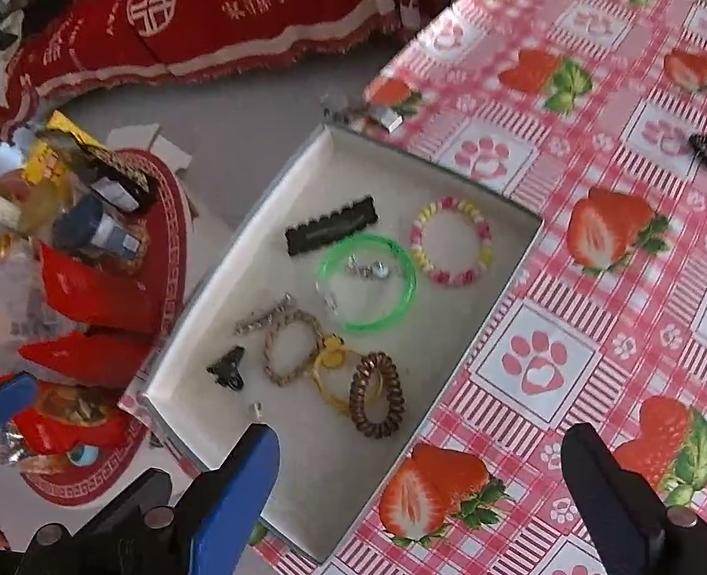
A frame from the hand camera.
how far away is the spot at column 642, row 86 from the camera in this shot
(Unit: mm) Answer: 319
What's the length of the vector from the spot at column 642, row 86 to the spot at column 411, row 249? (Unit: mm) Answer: 294
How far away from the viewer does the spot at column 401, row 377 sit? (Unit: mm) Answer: 303
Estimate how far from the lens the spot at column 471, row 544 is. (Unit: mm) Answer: 255
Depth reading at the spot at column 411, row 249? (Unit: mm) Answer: 325
